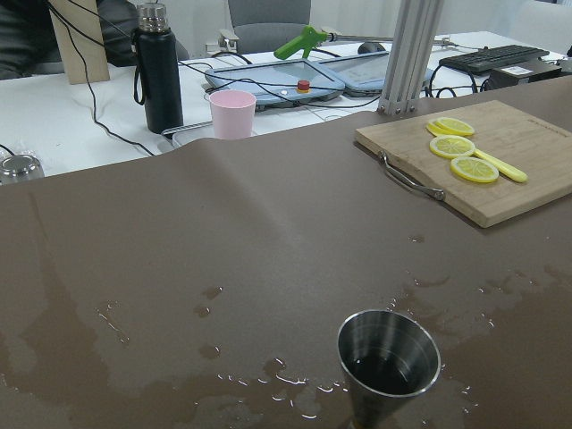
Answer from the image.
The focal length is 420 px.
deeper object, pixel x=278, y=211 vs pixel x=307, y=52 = pixel x=307, y=52
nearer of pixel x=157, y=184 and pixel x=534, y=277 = pixel x=534, y=277
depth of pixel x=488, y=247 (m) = 0.441
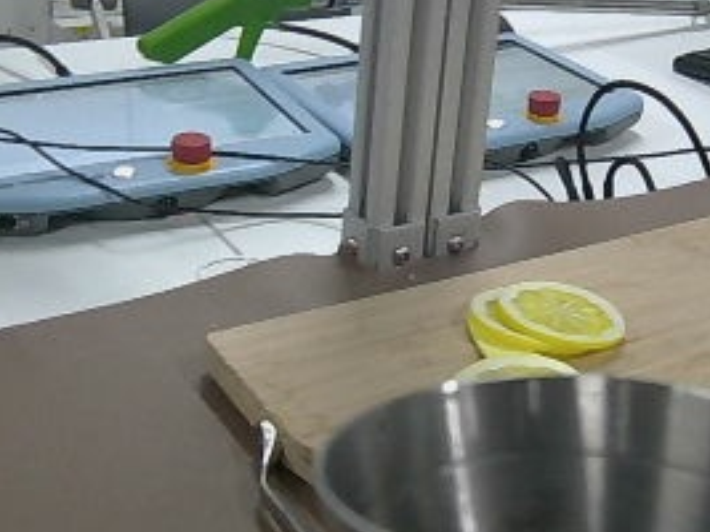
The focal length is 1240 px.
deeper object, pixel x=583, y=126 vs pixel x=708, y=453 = pixel x=583, y=126
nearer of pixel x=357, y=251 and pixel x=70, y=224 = pixel x=357, y=251
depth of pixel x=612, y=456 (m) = 0.216
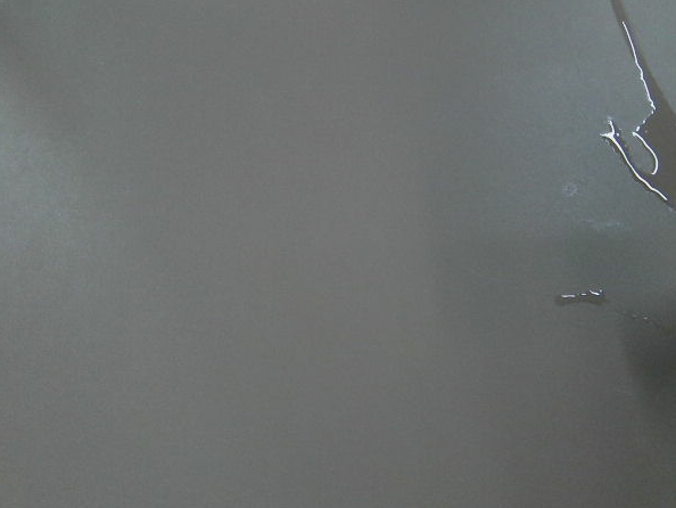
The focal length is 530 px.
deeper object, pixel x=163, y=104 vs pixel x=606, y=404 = pixel x=163, y=104
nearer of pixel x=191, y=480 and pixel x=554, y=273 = pixel x=191, y=480
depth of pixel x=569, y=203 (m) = 0.404
